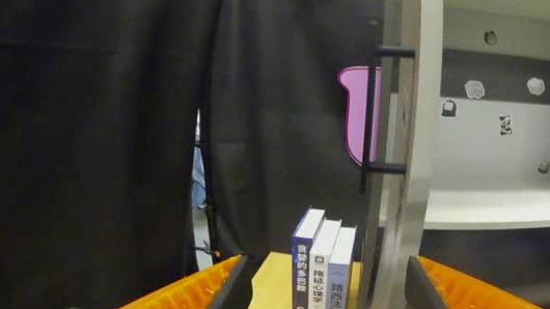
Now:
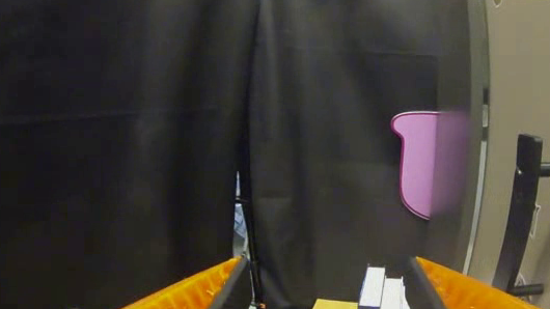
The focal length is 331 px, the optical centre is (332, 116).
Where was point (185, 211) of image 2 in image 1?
[146, 141]
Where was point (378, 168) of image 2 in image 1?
[325, 119]
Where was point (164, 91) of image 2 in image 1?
[137, 36]
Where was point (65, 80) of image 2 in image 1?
[61, 18]
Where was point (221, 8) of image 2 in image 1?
out of view
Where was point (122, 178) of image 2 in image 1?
[96, 102]
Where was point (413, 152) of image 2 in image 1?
[357, 105]
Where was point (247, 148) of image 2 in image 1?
[208, 98]
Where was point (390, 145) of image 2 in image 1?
[337, 98]
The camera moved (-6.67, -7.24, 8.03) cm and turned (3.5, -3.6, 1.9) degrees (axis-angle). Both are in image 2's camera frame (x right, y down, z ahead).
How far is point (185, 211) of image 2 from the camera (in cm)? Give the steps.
In image 1: (146, 141)
Lens distortion: too large to triangulate
Depth: about 45.6 cm
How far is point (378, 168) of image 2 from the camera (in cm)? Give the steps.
In image 1: (325, 119)
Lens distortion: too large to triangulate
Depth: about 72.4 cm
